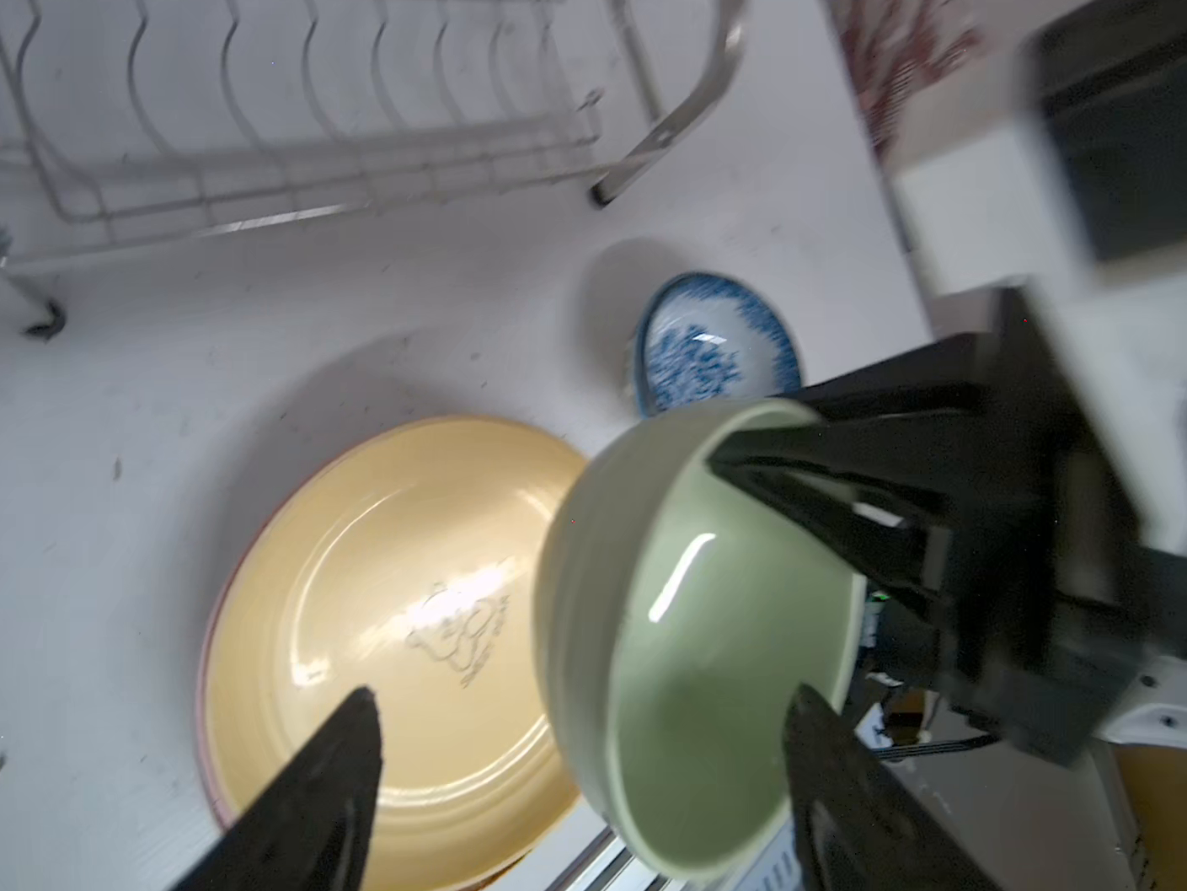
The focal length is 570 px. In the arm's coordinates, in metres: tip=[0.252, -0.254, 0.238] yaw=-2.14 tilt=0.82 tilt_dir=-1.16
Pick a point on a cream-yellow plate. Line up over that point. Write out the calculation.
Cream-yellow plate: at (376, 591)
Spot straight below the gripper: (351, 583)
Gap right in the picture ≈ 0.012 m
Gap up in the picture ≈ -0.004 m
Picture right, in the arm's axes = (cos(yaw), sin(yaw)) = (cos(-2.14), sin(-2.14)) = (-0.539, -0.842)
Picture up, in the arm's axes = (-sin(yaw), cos(yaw)) = (0.842, -0.539)
Move = gap right × picture right + gap up × picture up = 0.012 × (-0.539, -0.842) + (-0.004) × (0.842, -0.539) = (-0.010, -0.008) m
Goal = tip + move = (0.252, -0.254) + (-0.010, -0.008) = (0.242, -0.262) m
Distance to move = √((-0.010)² + (-0.008)²) = 0.013 m
Lined up before the move (within 0.02 m)? 0.013 < 0.02, so yes
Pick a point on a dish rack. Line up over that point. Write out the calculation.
Dish rack: at (163, 67)
Spot straight below the gripper: (351, 583)
Gap right in the picture ≈ -0.095 m
Gap up in the picture ≈ 0.226 m
Picture right, in the arm's axes = (cos(yaw), sin(yaw)) = (cos(-2.14), sin(-2.14)) = (-0.539, -0.842)
Picture up, in the arm's axes = (-sin(yaw), cos(yaw)) = (0.842, -0.539)
Move = gap right × picture right + gap up × picture up = -0.095 × (-0.539, -0.842) + 0.226 × (0.842, -0.539) = (0.241, -0.042) m
Goal = tip + move = (0.252, -0.254) + (0.241, -0.042) = (0.493, -0.296) m
Distance to move = √(0.241² + (-0.042)²) = 0.245 m
Lined up before the move (within 0.02 m)? 0.245 ≥ 0.02, so no
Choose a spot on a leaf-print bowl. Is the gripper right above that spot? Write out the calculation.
Leaf-print bowl: at (713, 345)
Spot straight below the gripper: (351, 583)
Gap right in the picture ≈ 0.230 m
Gap up in the picture ≈ 0.134 m
Picture right, in the arm's axes = (cos(yaw), sin(yaw)) = (cos(-2.14), sin(-2.14)) = (-0.539, -0.842)
Picture up, in the arm's axes = (-sin(yaw), cos(yaw)) = (0.842, -0.539)
Move = gap right × picture right + gap up × picture up = 0.230 × (-0.539, -0.842) + 0.134 × (0.842, -0.539) = (-0.011, -0.266) m
Goal = tip + move = (0.252, -0.254) + (-0.011, -0.266) = (0.241, -0.520) m
Distance to move = √((-0.011)² + (-0.266)²) = 0.266 m
Lined up (within 0.02 m)? 0.266 ≥ 0.02, so no
